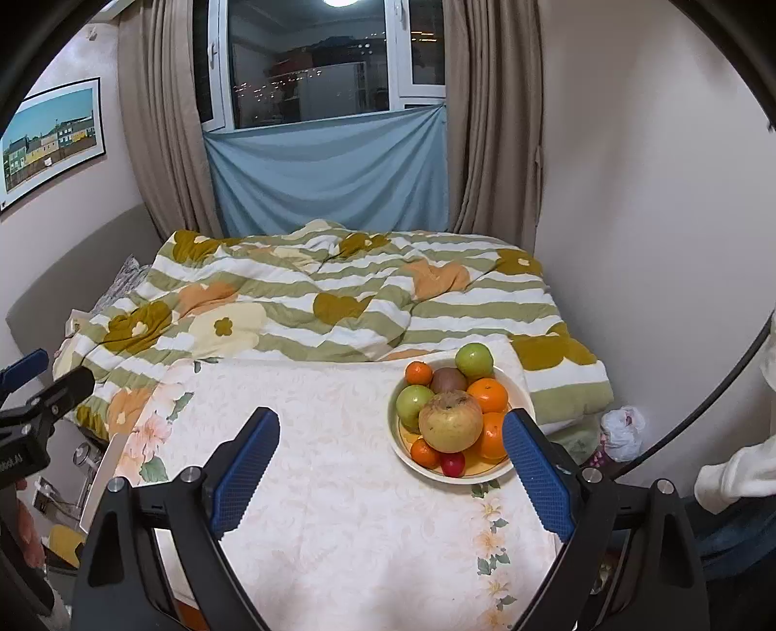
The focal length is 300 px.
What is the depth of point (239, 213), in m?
1.495
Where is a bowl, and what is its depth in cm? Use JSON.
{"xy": [478, 472], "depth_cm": 32.4}
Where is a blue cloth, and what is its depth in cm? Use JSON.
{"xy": [364, 172], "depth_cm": 138.8}
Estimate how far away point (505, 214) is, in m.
1.355
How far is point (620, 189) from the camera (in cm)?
61.5
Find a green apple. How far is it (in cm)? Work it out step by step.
Location: (413, 397)
Opposite edges: (404, 426), (420, 385)
Size in pixels = √((420 − 404)² + (426 − 385)²) = 44 px
True size ≈ 5.6 cm
Distance from the camera = focal length × true size ÷ size in pixels = 300 × 5.6 ÷ 44 = 38.2 cm
